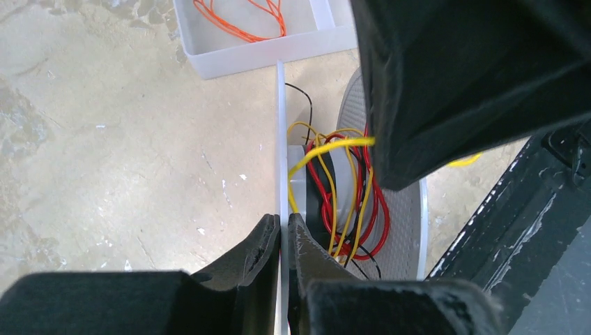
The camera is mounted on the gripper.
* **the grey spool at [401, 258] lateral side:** right
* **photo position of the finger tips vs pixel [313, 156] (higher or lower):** lower
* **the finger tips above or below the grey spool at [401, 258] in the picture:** above
